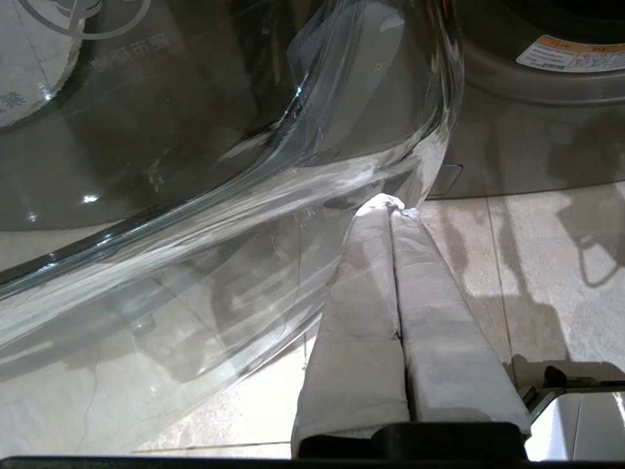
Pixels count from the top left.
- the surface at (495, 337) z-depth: 688 mm
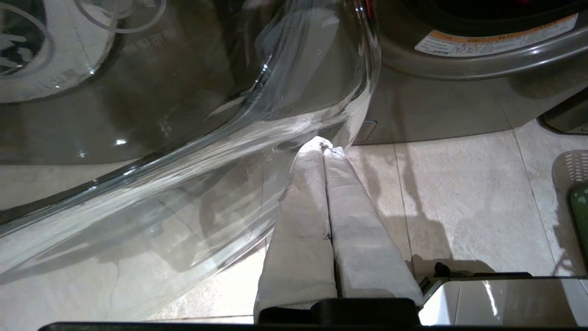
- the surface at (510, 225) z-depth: 730 mm
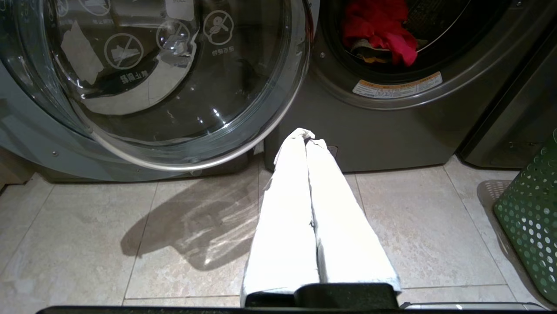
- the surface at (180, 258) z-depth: 835 mm
